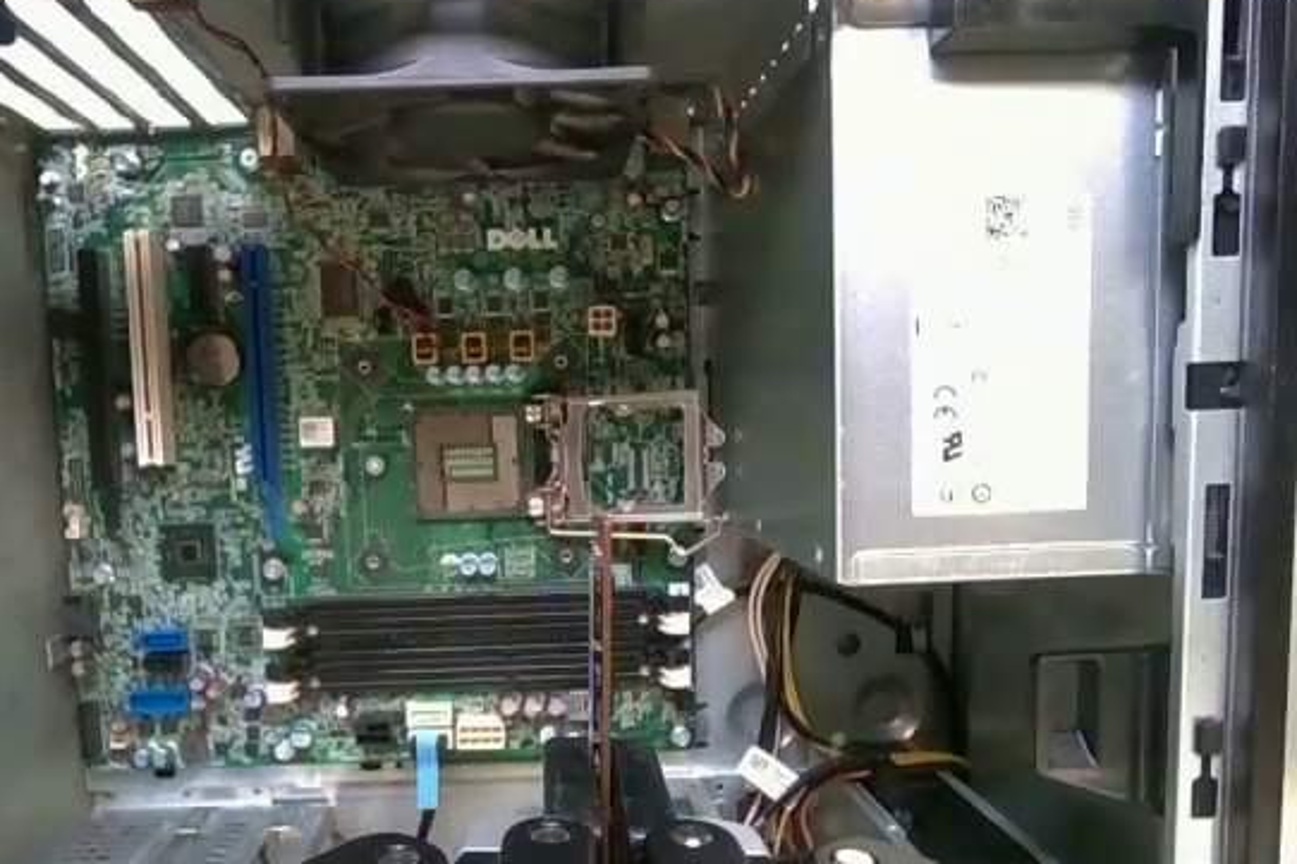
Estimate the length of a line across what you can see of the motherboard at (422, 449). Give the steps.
Actual size ≈ 24.7 cm
Endpoints: (60, 459), (706, 442)
Size in pixels = √((706 − 60)² + (459 − 442)²) = 646 px
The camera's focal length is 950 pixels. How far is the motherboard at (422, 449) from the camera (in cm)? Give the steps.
Depth = focal length × actual size / size in pixels = 950 × 24.7 / 646 = 36.3 cm
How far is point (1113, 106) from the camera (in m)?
0.217
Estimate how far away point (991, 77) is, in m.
0.216
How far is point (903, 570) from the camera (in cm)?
22.8
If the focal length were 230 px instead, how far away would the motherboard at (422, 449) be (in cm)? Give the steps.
Depth = focal length × actual size / size in pixels = 230 × 24.7 / 646 = 8.8 cm
